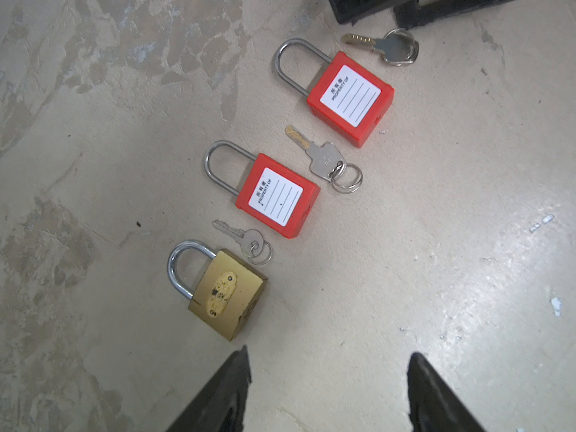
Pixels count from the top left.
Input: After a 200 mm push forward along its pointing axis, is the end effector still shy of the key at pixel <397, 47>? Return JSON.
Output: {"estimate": false}
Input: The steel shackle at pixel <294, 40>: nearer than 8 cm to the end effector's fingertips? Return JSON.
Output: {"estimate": false}
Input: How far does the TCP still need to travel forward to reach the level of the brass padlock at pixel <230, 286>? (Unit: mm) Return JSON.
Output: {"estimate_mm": 84}
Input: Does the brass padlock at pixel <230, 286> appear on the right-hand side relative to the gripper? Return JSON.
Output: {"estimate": false}
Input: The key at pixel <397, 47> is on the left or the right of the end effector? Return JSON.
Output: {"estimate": "right"}
